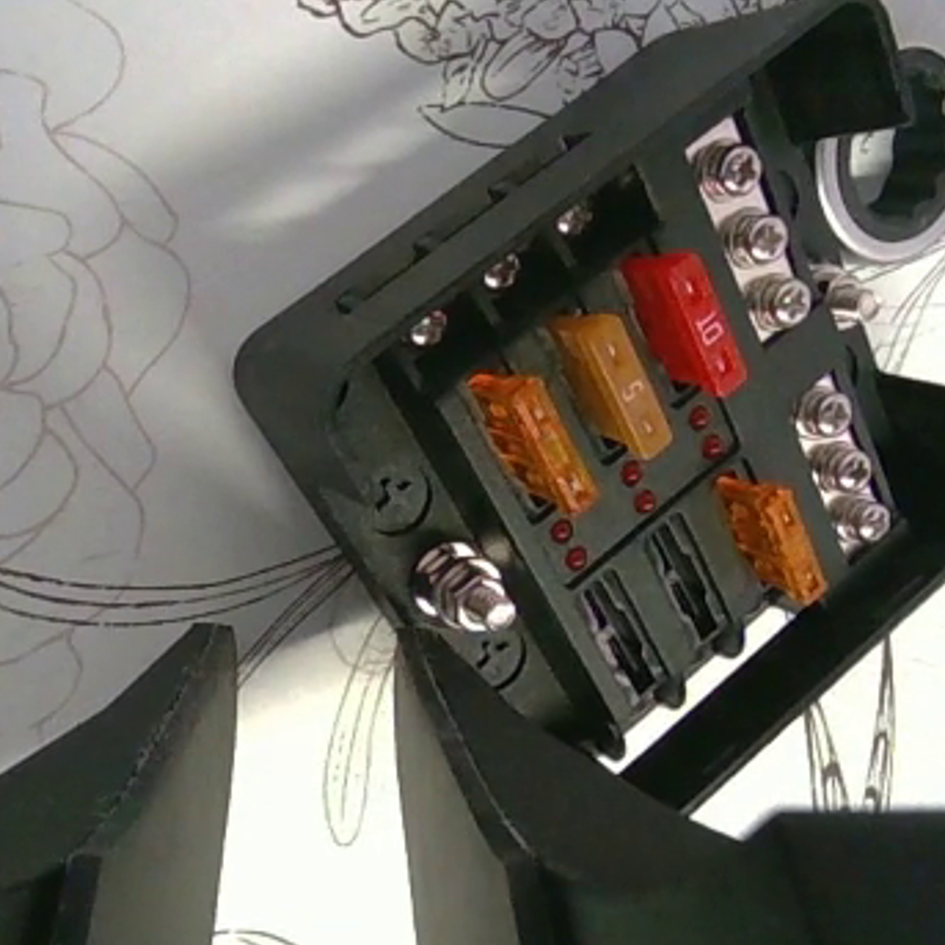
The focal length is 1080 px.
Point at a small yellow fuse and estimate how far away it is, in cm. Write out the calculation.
Pixel: (607, 381)
Edge pixels: (579, 315), (644, 458)
Span in the image = sqrt((644 - 579)^2 + (458 - 315)^2) = 157 px
Actual span ≈ 1.9 cm
Distance from the camera = focal length * actual span / span in the image = 1080 * 1.9 / 157 = 13.1 cm
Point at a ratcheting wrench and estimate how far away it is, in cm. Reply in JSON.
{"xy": [896, 188], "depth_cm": 17.7}
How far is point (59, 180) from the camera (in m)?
0.130
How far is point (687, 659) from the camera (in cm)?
15.3
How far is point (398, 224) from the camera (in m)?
0.148
